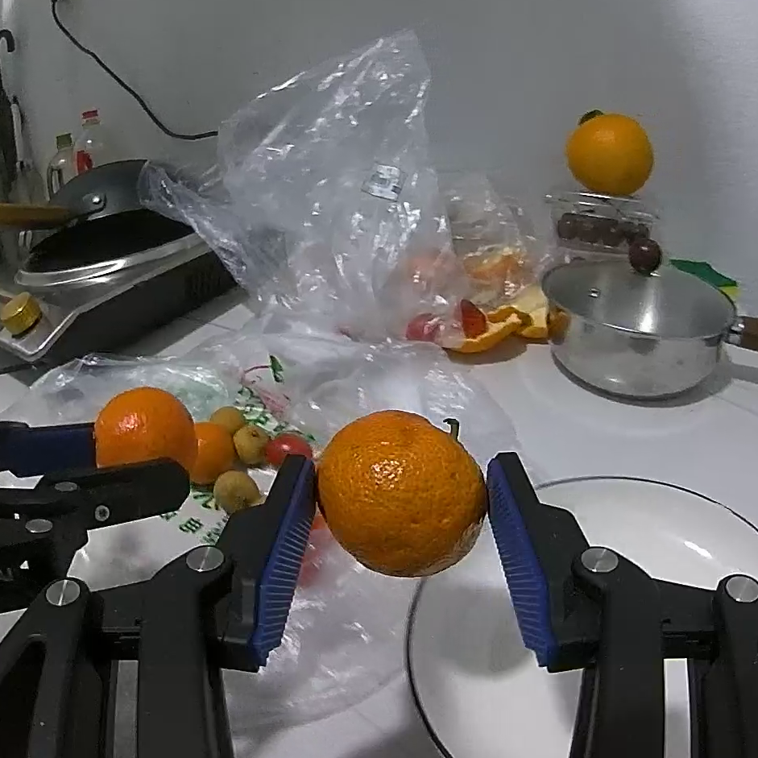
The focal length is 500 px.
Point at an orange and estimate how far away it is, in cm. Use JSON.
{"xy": [400, 492], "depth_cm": 10.4}
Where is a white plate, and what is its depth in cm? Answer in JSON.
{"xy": [499, 714], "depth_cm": 14.6}
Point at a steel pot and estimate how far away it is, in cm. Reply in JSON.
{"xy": [642, 336], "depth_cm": 31.7}
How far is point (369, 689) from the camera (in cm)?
16.7
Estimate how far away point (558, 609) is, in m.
0.067
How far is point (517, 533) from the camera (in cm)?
8.7
